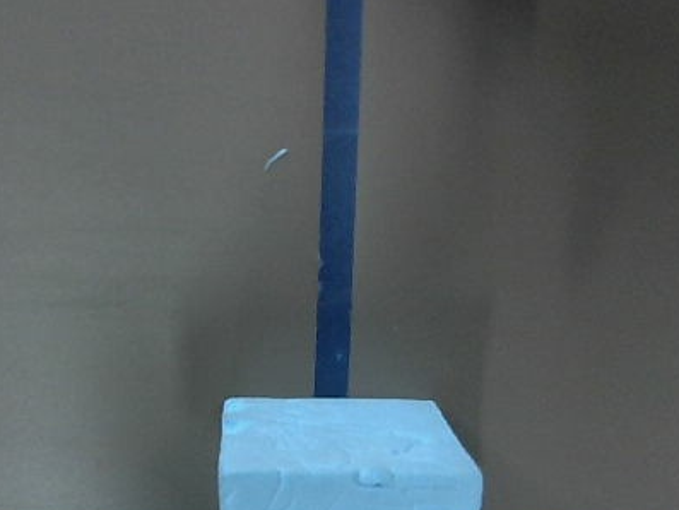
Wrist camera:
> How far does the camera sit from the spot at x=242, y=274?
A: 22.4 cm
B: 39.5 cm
A
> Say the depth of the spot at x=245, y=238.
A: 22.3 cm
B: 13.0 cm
A
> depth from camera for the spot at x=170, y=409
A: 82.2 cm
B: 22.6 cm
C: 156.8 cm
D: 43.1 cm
B
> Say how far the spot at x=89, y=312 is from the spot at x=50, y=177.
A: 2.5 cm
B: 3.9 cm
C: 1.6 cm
B
